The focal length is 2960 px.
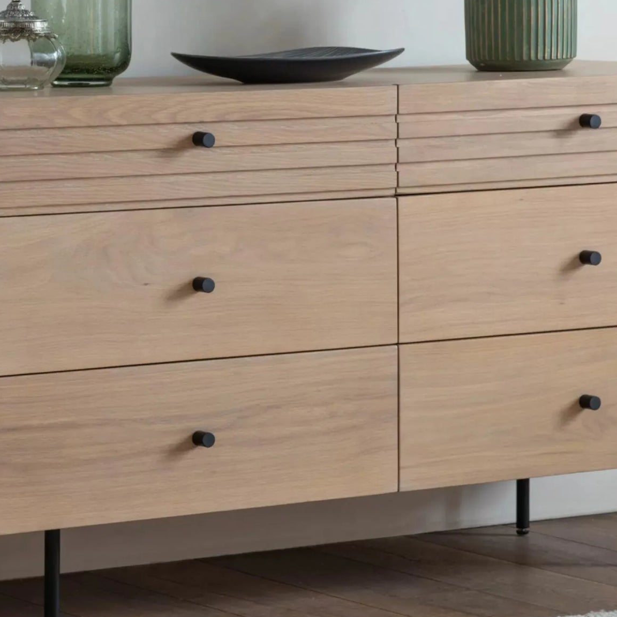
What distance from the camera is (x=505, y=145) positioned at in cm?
444

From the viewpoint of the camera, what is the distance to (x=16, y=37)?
4139mm

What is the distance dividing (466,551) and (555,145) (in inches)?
33.9

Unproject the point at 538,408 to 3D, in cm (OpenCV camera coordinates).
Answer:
(35, 15, 457)

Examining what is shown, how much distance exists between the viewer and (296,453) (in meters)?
4.30

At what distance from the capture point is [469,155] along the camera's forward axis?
14.5ft

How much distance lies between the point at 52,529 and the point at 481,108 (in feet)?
2.99

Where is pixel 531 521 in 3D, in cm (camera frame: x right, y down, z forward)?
(40, 39, 537)

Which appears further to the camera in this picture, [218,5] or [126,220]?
[218,5]

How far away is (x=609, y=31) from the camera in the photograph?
5377 mm

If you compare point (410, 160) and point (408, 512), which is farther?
point (408, 512)

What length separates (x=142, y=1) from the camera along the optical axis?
15.7 ft

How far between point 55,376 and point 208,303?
0.27 m

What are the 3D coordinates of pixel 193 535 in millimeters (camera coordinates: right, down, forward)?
(-192, 380, 4958)

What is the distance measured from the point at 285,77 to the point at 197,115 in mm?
298

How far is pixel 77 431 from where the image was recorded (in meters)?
4.05

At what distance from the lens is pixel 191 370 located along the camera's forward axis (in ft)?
13.7

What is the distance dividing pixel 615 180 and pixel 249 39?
0.72 meters

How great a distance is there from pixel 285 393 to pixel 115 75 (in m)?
0.54

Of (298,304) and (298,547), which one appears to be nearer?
(298,304)

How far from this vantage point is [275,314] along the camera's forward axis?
4.23 m
